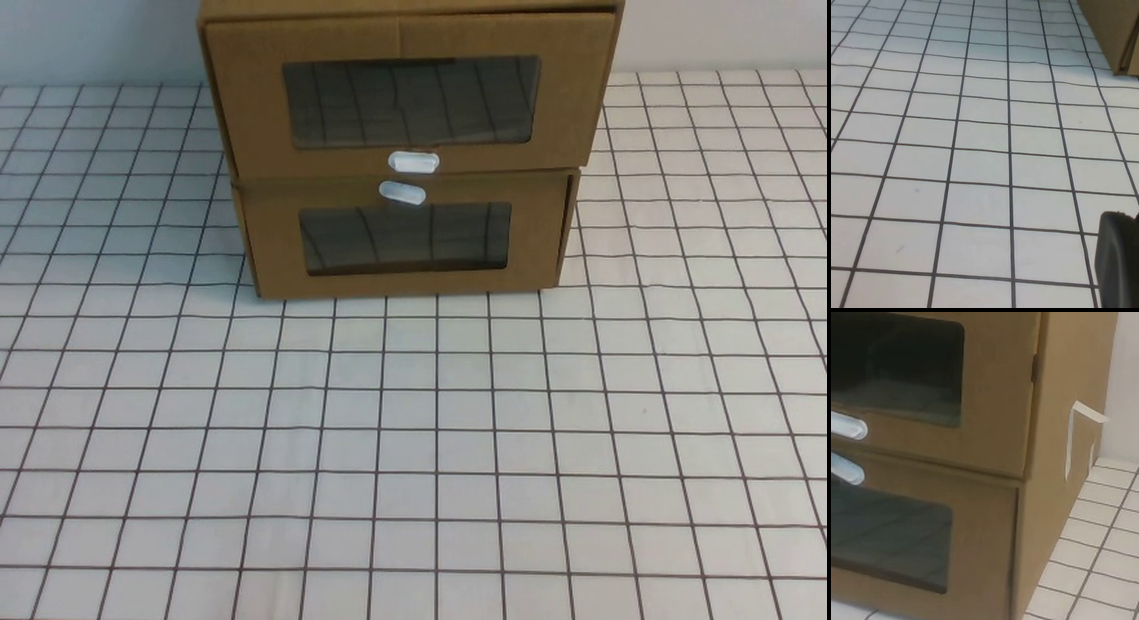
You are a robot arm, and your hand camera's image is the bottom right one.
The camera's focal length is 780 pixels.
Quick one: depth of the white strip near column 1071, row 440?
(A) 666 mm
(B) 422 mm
A
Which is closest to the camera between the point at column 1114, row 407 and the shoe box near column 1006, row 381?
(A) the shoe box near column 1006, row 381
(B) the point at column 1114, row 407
A
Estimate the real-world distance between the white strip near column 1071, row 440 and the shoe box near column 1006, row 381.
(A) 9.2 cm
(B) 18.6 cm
B
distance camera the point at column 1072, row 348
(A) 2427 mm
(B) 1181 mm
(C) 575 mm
C
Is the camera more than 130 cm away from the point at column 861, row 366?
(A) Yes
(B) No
B
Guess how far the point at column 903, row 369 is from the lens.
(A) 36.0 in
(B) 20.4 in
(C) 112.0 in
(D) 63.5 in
B
